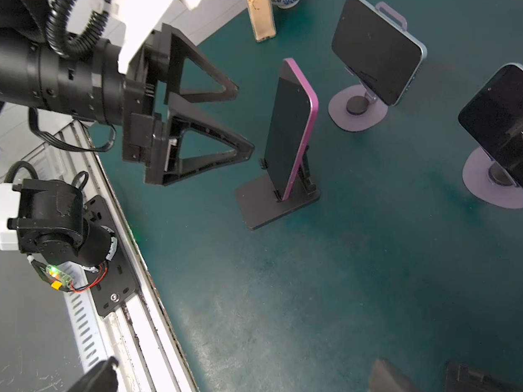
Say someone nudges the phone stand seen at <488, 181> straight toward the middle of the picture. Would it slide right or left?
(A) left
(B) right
A
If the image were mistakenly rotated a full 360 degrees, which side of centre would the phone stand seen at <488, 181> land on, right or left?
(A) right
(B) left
A
